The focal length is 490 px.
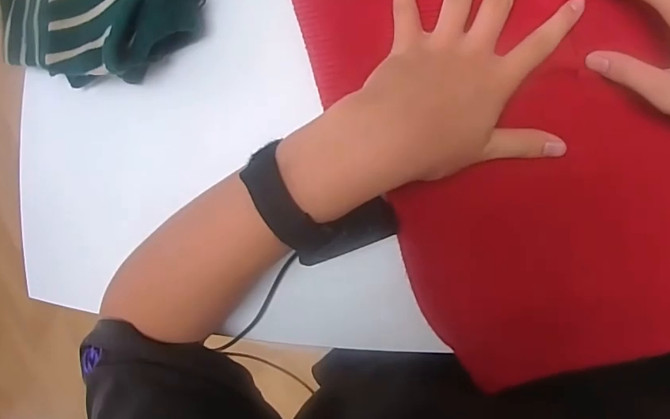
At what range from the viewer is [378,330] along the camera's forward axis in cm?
70.4

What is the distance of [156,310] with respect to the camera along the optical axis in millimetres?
340

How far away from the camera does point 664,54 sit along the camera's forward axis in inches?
10.71

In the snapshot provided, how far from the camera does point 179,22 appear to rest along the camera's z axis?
34.3 centimetres

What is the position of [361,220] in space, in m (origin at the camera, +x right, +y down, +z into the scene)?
(0.016, 0.007, 0.306)

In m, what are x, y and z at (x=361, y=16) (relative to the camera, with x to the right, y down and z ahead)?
(0.014, -0.131, 0.317)

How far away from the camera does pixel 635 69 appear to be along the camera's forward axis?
26.4 cm

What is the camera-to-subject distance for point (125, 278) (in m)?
0.344

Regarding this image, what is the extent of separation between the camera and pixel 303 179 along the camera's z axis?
0.265m

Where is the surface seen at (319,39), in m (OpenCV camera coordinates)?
(-0.015, -0.115, 0.321)

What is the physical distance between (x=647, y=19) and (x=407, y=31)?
174mm

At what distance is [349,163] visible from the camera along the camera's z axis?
0.851 ft

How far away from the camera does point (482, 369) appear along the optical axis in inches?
13.00

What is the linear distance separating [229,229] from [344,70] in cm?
12.9
